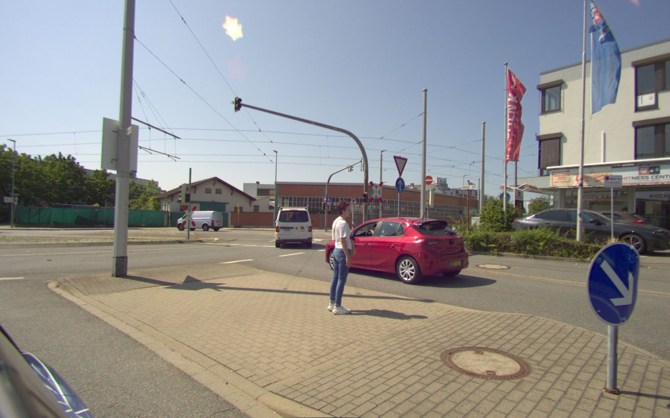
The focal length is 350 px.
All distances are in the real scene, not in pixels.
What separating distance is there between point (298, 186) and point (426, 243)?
37528 millimetres

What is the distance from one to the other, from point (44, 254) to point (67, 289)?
836cm

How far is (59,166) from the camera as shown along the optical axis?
59.9m

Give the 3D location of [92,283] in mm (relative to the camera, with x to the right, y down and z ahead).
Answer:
(-5488, 1700, 8051)

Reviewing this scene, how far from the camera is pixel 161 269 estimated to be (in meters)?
11.0

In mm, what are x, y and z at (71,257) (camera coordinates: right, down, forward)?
(-9667, 1820, 13001)

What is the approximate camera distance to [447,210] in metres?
58.7

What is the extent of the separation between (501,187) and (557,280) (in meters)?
10.8

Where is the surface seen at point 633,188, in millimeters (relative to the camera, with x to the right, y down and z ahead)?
(17463, -1082, 19993)

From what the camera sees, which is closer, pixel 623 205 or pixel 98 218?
pixel 623 205

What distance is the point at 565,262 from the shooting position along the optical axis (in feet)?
33.7

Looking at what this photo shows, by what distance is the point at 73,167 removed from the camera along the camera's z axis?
6075 centimetres

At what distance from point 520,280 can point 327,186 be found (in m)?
36.1

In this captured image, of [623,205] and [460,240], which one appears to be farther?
[623,205]

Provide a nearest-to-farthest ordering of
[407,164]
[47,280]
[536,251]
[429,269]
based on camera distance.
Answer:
[429,269]
[47,280]
[536,251]
[407,164]

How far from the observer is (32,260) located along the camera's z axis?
12252 mm

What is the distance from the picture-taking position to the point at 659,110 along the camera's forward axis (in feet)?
63.3

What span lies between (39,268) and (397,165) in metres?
12.1

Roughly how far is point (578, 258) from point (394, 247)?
249 inches

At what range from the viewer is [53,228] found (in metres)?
37.9

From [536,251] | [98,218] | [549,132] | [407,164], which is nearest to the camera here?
[536,251]

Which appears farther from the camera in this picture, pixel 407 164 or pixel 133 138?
pixel 407 164

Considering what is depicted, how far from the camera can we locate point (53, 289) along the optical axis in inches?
303
